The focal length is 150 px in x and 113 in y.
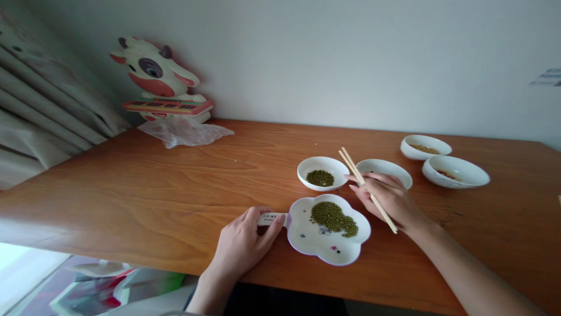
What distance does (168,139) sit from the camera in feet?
1.480

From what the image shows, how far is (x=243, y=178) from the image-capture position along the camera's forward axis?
39.0 centimetres

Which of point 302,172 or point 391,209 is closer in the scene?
point 391,209

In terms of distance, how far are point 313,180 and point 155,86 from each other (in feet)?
2.070

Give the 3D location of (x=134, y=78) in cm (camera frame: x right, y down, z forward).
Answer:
(-45.2, -32.8, 51.2)

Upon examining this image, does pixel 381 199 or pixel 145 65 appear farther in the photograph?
pixel 145 65

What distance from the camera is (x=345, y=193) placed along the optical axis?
0.343 m

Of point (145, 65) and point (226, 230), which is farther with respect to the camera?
point (145, 65)

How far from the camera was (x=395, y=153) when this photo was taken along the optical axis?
1.486 ft

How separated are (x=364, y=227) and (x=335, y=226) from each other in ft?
0.164

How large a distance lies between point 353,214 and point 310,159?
0.576ft

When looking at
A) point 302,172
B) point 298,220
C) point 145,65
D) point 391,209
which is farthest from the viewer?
point 145,65

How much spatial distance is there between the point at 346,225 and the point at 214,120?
0.665m

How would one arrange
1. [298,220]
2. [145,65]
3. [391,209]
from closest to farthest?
[391,209] → [298,220] → [145,65]

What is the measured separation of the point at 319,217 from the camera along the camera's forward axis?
0.291 meters

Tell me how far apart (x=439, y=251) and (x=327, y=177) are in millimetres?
238

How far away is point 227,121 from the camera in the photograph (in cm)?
64.3

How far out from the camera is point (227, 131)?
0.540 m

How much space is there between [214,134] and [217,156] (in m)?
0.114

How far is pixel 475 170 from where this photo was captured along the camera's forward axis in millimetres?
325

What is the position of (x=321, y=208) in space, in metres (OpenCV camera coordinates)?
(0.087, 0.142, 0.308)

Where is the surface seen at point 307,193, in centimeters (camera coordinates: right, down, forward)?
(6.6, 11.4, 35.1)

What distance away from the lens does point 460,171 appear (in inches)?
13.63
